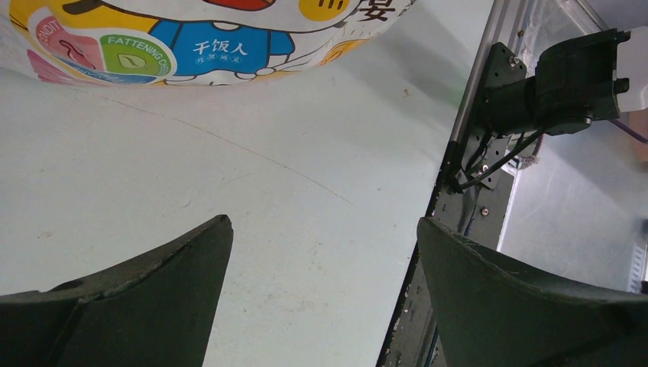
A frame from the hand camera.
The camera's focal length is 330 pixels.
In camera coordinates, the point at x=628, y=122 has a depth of 604 mm.
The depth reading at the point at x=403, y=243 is 376 mm.
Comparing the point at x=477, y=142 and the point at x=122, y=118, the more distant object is the point at x=477, y=142.
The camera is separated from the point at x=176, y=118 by 279 mm.
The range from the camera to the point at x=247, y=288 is 297 mm.
